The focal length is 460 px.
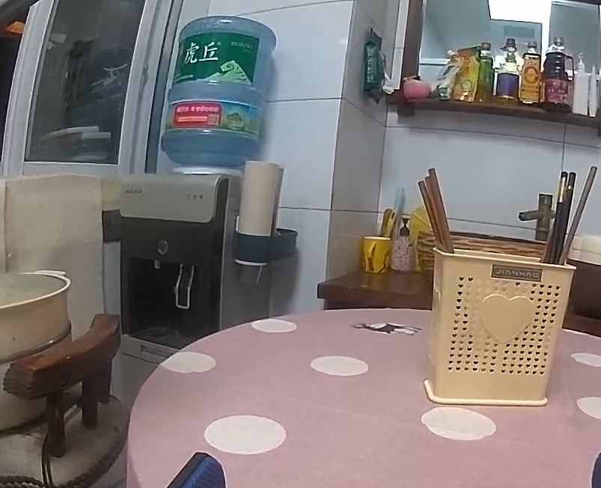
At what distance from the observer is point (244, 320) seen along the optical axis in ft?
3.825

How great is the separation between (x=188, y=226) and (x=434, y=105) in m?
0.863

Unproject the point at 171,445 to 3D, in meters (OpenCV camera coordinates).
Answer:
(-0.113, 0.157, 0.341)

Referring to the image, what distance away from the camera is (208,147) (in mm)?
1097

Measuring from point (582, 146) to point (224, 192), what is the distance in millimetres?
1088

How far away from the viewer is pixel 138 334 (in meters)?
1.148

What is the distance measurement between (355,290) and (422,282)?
210 mm

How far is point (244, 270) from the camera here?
1083mm

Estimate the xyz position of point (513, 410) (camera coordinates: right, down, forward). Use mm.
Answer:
(215, 168, 408)

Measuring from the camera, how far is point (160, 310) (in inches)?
44.66

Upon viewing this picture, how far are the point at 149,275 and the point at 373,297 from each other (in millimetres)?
572

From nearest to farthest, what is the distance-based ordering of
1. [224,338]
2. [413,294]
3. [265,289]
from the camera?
[224,338] → [413,294] → [265,289]

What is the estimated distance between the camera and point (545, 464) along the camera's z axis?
0.985ft

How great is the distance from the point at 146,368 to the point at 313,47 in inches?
37.47

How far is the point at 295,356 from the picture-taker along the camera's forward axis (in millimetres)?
578

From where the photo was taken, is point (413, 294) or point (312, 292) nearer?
point (413, 294)

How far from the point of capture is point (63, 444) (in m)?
0.494

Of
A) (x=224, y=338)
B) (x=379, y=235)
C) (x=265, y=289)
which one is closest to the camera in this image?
(x=224, y=338)

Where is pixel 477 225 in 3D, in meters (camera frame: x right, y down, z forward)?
(0.566, -0.069, 1.405)

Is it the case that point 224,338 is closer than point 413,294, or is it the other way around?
point 224,338

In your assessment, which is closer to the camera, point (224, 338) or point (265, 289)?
point (224, 338)

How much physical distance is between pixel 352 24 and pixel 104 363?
1.040m

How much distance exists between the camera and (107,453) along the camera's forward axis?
538 mm
